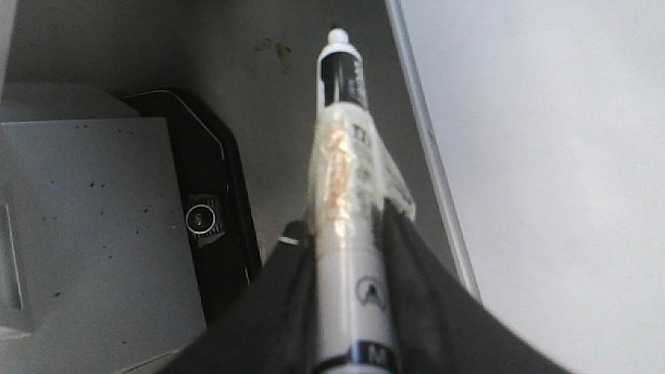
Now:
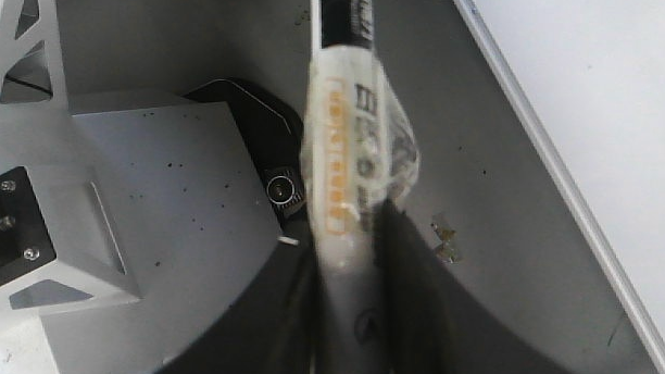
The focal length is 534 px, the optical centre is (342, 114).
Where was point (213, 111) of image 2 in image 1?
[150, 127]
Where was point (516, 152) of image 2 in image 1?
[437, 227]
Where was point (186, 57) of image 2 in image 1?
[136, 55]
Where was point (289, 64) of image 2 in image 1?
[240, 89]
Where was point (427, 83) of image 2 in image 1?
hidden
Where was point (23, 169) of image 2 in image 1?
out of view
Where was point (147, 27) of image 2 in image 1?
[102, 15]
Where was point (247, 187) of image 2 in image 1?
[167, 213]
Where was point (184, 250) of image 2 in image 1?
[86, 281]
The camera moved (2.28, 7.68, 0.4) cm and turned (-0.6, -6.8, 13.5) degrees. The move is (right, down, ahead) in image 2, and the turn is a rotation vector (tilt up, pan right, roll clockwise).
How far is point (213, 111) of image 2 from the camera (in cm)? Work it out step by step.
Match in image 1: (150, 127)
Lens distortion: small
Without the rotation = (150, 127) rotated by (0.6, 6.8, -13.5) degrees = (226, 157)
Disparity in y = 157 - 111 = 46 px
Pixels from centre = 157 - 114 = 43 px
Depth = (focal length * move down - pixels from centre * move ahead) / disparity = (534 * 7.68 - 43 * 0.4) / 46 = (4101.12 - 17.2) / 46 = 4083.92 / 46 = 88.8 cm
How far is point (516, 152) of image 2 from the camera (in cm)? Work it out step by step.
Match in image 1: (437, 227)
Lens distortion: small
Without the rotation = (437, 227) rotated by (0.6, 6.8, -13.5) degrees = (527, 191)
Disparity in y = 191 - 152 = 39 px
Pixels from centre = 191 - 114 = 77 px
Depth = (focal length * move down - pixels from centre * move ahead) / disparity = (534 * 7.68 - 77 * 0.4) / 39 = (4101.12 - 30.8) / 39 = 4070.32 / 39 = 104.4 cm
